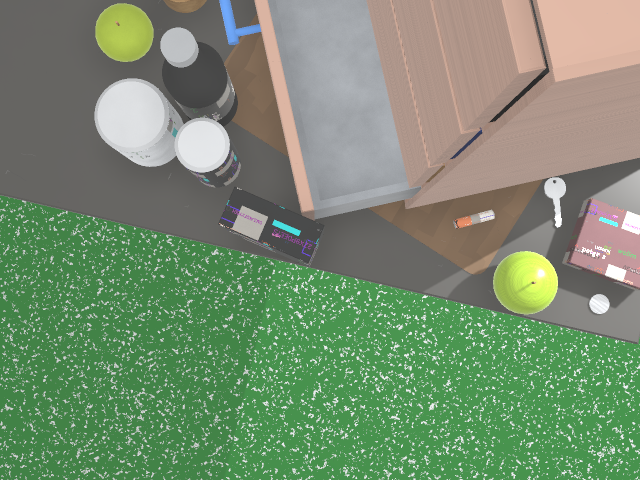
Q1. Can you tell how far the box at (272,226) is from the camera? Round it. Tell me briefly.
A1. About 79 cm.

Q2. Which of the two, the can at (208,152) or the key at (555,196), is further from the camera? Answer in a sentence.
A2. The key is the farther one.

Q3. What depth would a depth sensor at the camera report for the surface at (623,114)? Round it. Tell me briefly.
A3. 53 cm.

